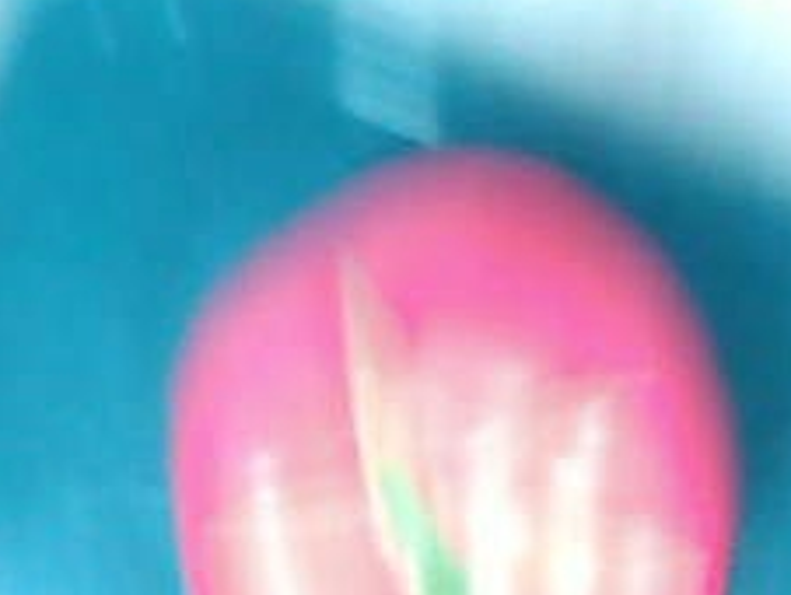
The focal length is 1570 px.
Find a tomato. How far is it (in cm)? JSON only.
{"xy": [460, 533], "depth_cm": 19.5}
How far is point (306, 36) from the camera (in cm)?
25.7
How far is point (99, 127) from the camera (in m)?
0.258
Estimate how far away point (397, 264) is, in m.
0.210
